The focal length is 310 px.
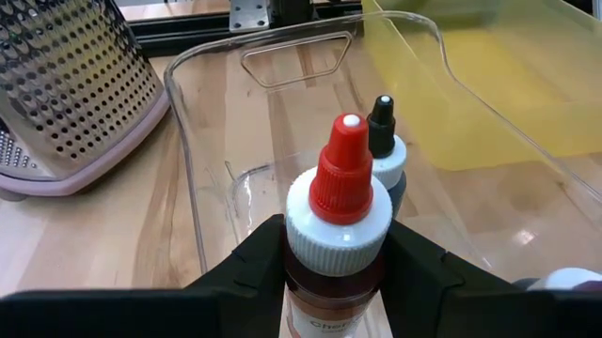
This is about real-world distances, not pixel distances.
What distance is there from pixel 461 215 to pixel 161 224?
22.0cm

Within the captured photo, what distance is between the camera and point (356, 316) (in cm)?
9.4

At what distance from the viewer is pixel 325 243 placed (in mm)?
71

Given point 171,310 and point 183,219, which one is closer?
point 171,310

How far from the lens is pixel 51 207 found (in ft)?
0.770

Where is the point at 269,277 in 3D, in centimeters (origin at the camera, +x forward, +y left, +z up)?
(6.7, 0.8, -2.3)

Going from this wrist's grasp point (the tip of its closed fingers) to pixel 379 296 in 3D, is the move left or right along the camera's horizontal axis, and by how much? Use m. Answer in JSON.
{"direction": "right", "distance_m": 0.036}

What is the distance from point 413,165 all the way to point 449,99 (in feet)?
0.200

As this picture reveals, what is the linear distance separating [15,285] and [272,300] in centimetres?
22.3

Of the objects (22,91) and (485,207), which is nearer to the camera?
(22,91)

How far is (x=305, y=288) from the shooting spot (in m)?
0.082

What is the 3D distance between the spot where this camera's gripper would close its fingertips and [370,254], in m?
0.033

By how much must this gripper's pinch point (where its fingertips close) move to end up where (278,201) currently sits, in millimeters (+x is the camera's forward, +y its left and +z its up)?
(125, 29, -4)

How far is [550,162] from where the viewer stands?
9.80 inches

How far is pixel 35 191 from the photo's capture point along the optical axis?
0.221 meters

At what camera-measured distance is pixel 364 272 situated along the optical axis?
0.081 m

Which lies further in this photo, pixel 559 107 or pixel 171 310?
pixel 559 107

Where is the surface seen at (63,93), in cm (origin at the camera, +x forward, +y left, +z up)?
(20.4, 16.3, 5.3)

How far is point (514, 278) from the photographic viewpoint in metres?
0.191

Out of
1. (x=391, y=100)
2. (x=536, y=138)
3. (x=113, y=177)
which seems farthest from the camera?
(x=113, y=177)

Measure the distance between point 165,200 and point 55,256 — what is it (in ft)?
0.259

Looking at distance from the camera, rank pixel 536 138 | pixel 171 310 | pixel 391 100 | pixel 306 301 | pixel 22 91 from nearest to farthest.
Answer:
pixel 171 310 < pixel 306 301 < pixel 391 100 < pixel 22 91 < pixel 536 138

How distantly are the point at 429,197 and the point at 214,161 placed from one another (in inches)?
6.98

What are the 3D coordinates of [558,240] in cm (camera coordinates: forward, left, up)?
(20.6, -17.4, -4.7)

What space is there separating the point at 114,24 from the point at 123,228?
0.508 ft

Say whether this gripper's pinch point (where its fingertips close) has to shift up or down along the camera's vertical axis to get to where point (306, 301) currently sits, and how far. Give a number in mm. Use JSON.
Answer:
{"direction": "down", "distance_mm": 18}

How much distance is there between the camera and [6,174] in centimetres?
22.3
